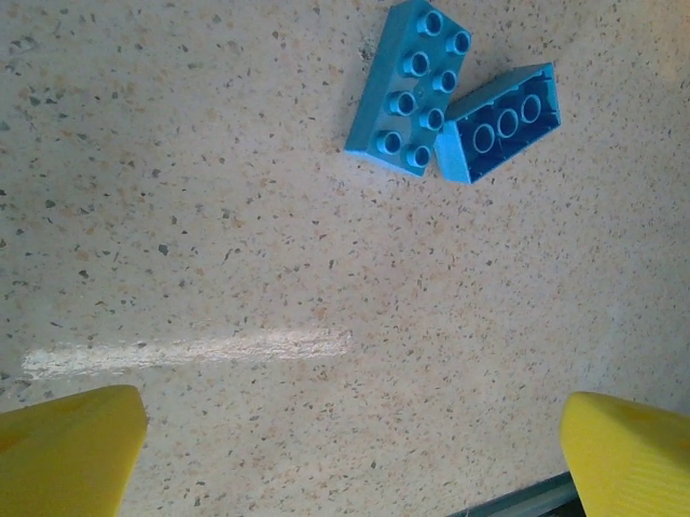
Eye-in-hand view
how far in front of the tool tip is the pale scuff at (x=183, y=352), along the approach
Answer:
69 millimeters
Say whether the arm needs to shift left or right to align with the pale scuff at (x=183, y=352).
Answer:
left
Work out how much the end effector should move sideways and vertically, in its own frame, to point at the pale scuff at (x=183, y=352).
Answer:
left 70 millimeters, then down 42 millimeters
